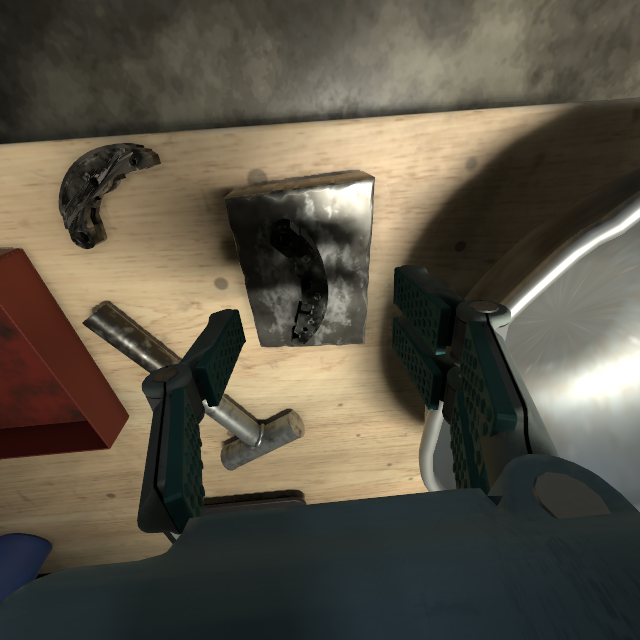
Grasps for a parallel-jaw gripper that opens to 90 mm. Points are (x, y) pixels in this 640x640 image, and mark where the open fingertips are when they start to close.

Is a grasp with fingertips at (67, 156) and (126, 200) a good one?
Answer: Yes

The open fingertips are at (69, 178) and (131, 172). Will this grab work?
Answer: No

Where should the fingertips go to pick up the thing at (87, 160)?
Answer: [[60, 154], [127, 206]]

